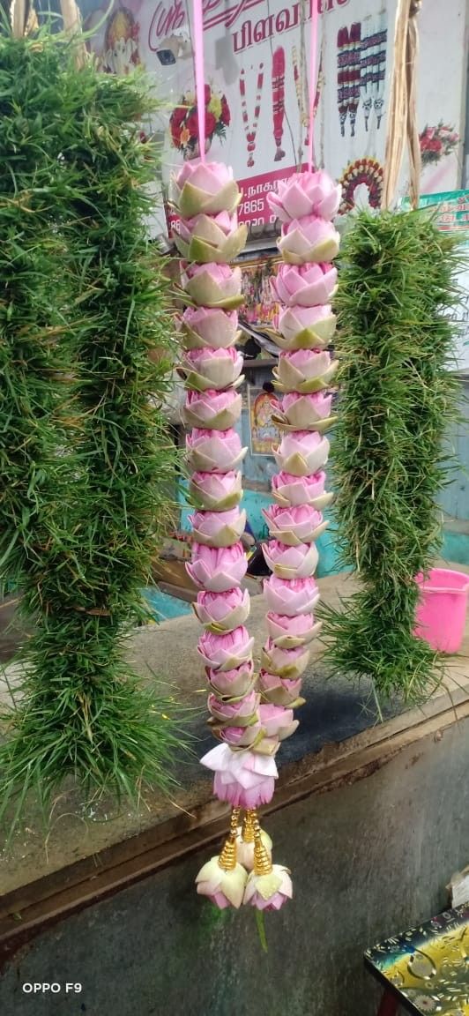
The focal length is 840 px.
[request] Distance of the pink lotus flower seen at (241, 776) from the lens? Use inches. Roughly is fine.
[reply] about 39 in
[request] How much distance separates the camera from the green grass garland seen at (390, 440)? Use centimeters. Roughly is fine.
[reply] about 116 cm
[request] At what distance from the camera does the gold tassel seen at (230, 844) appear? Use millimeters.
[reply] about 1014 mm
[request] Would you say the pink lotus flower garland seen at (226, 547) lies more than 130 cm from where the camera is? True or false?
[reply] false
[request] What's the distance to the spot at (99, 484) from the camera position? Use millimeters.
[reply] about 922 mm
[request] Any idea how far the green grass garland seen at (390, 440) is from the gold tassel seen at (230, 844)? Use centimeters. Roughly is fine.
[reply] about 57 cm
